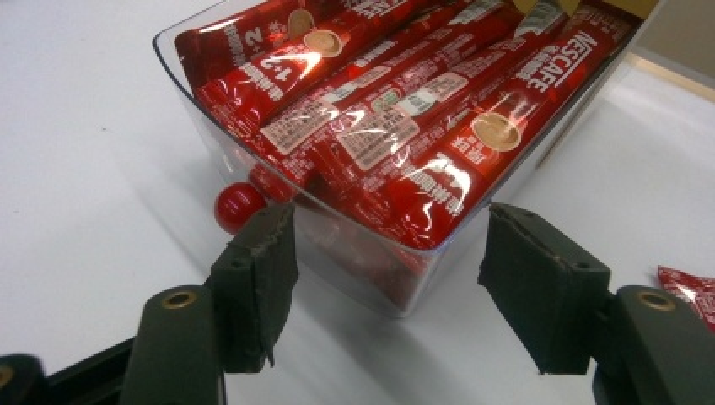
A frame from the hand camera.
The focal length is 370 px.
From pixel (302, 198), how far is pixel (331, 334)?
A: 2.2 cm
B: 1.4 cm
C: 3.4 cm
D: 5.2 cm
D
I'm trying to figure out how much farther back pixel (171, 184) is than pixel (641, 27). Any idea?
A: 5.5 cm
B: 3.2 cm
B
What's the range from the camera to pixel (398, 321)?
A: 7.0 cm
B: 13.5 cm
B
Please report the distance between the lens and pixel (442, 270).
A: 37.5 cm
B: 23.8 cm
C: 9.6 cm
D: 15.1 cm
D
